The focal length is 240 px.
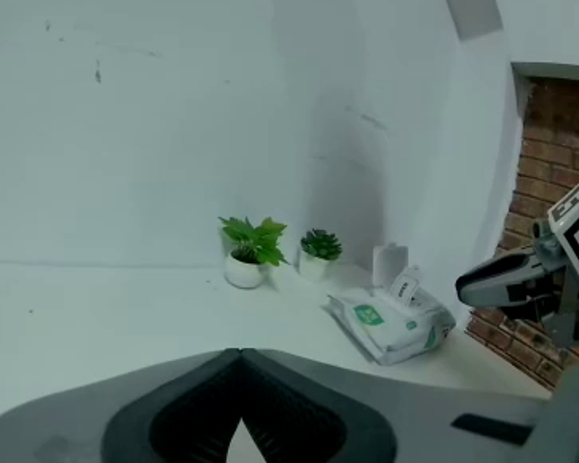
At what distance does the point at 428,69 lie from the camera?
52.8 cm

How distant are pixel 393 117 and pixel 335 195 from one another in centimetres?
22.6

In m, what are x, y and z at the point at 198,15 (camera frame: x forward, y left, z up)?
(0.237, 0.103, 0.286)

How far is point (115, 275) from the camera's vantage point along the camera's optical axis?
256 mm

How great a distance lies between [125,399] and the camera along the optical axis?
0.06 meters

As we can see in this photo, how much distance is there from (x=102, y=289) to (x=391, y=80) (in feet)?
2.07

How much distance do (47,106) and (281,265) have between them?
1.399ft

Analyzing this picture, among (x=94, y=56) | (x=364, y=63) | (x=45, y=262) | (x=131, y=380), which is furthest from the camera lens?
(x=364, y=63)

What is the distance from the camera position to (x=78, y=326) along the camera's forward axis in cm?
16.3

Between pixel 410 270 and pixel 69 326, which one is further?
pixel 410 270

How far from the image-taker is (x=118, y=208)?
0.26 metres

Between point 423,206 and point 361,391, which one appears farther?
point 423,206

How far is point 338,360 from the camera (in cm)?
24.8

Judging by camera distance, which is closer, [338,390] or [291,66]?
[338,390]

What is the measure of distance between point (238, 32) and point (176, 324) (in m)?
0.38

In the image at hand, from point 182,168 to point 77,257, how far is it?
19.0 cm

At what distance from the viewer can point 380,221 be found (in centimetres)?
56.6

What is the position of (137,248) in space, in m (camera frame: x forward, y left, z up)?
(0.286, 0.205, -0.023)

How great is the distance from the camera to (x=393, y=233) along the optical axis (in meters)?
0.61

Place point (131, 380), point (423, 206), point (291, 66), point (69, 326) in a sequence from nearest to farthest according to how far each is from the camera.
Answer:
point (131, 380) → point (69, 326) → point (291, 66) → point (423, 206)

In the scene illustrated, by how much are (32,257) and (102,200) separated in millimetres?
130

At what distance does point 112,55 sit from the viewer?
0.20 metres

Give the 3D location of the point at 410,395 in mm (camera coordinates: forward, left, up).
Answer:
(73, -44, -55)
